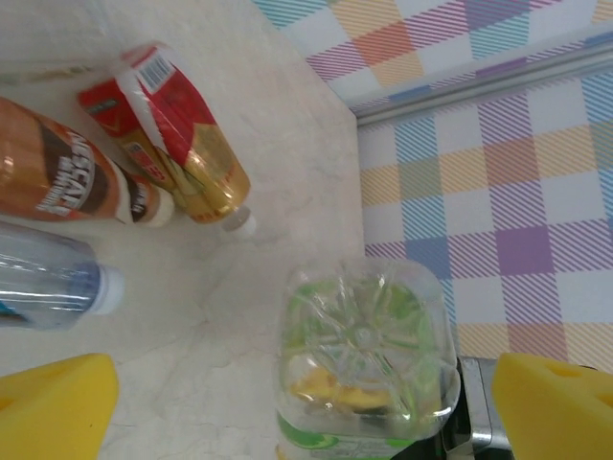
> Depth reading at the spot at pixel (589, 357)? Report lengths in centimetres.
roughly 62.8 centimeters
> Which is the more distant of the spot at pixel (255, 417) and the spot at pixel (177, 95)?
the spot at pixel (255, 417)
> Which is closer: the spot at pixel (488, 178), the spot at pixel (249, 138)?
the spot at pixel (249, 138)
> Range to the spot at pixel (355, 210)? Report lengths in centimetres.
roughly 77.6 centimeters
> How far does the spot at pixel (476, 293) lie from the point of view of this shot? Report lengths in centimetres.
roughly 72.6 centimeters
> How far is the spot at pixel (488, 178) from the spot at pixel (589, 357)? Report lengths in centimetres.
roughly 35.7 centimeters
